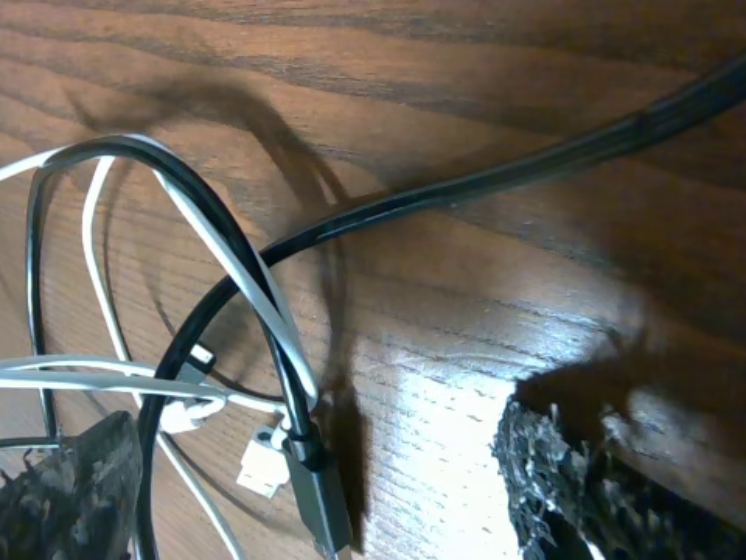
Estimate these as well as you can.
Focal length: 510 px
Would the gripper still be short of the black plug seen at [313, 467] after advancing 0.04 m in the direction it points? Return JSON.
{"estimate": false}
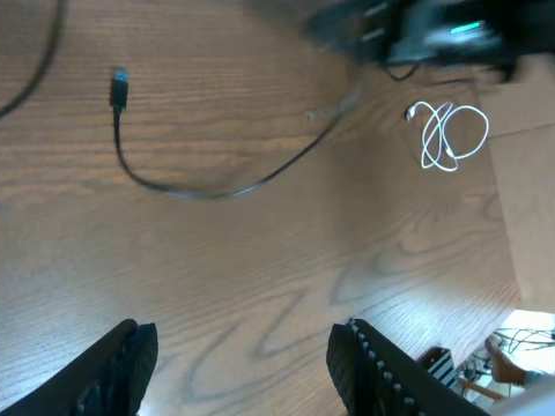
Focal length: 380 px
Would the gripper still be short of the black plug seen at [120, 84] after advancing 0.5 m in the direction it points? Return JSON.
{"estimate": false}
